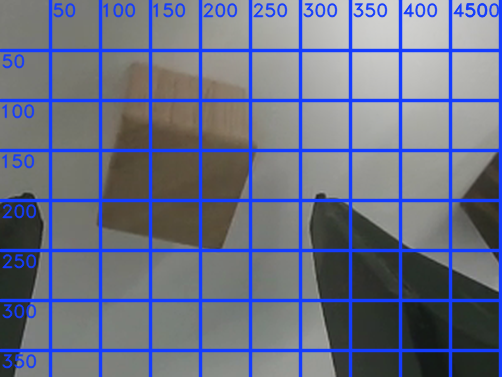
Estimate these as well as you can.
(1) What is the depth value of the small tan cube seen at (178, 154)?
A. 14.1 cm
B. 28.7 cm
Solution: A
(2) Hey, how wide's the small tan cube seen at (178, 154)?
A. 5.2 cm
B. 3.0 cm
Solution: B
